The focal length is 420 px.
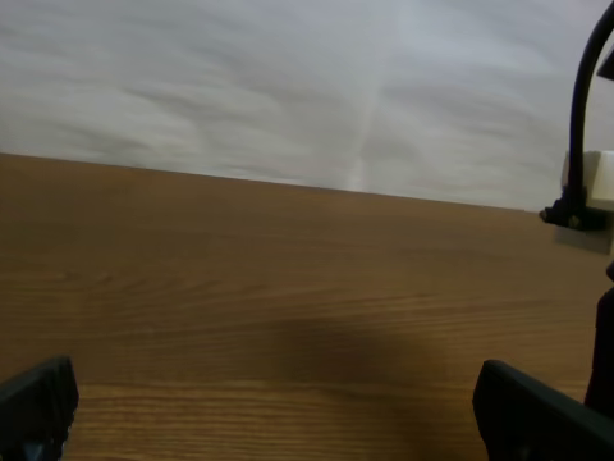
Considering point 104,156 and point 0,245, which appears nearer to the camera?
point 0,245

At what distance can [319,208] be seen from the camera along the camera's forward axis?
0.604 metres

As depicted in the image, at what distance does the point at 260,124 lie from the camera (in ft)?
1.979

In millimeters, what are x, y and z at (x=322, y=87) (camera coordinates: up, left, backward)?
(203, -22, -594)

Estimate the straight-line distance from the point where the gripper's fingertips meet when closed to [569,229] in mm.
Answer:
212

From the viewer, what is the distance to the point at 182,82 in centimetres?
55.0

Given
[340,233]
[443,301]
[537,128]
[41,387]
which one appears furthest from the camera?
[537,128]

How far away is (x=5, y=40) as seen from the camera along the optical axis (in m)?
0.475

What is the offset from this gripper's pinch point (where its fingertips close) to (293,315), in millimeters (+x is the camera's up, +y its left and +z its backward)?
(-43, 5, -291)

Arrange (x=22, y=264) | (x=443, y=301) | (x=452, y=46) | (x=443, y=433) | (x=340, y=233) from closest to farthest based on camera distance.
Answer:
1. (x=443, y=433)
2. (x=22, y=264)
3. (x=443, y=301)
4. (x=340, y=233)
5. (x=452, y=46)

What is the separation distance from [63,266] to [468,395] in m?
0.377

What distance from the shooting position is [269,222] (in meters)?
0.536

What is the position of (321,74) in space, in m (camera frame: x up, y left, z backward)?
(0.218, -0.019, -0.585)

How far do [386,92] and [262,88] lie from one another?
0.183m

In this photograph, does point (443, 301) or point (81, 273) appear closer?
point (81, 273)

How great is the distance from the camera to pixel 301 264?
46.8 centimetres

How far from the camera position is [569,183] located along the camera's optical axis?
0.781 ft

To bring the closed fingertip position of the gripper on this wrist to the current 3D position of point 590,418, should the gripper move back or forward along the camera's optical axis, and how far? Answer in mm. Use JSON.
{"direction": "back", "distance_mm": 25}

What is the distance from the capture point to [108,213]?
0.467 m

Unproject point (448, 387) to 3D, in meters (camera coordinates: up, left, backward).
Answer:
(-0.131, -0.117, -0.356)

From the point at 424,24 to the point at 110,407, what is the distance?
585 millimetres

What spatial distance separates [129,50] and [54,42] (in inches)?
3.58

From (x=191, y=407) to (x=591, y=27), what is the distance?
0.731m

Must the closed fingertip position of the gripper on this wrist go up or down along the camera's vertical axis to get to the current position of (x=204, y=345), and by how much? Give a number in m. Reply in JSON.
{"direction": "down", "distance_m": 0.057}

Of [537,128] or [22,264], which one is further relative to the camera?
[537,128]

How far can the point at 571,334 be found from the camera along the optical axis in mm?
469

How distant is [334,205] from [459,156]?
0.777 feet
